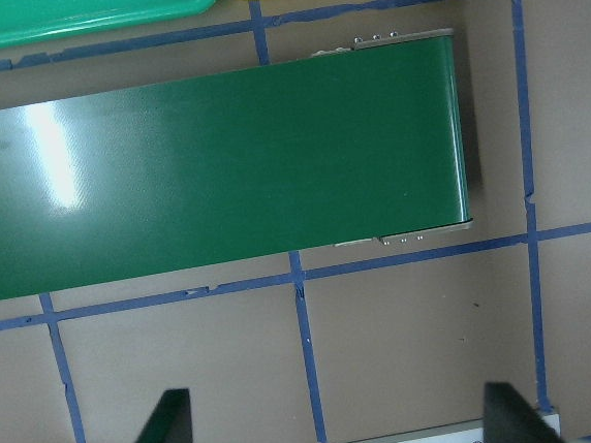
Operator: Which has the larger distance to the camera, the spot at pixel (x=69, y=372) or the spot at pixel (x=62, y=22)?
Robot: spot at pixel (x=69, y=372)
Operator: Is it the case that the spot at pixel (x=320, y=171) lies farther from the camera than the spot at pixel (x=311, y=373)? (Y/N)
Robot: N.
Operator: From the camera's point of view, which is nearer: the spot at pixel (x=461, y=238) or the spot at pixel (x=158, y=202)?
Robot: spot at pixel (x=158, y=202)
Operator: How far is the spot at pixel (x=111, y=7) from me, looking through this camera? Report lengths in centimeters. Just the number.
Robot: 41.9
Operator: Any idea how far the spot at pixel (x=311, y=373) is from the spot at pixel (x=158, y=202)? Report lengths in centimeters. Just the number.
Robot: 23.8
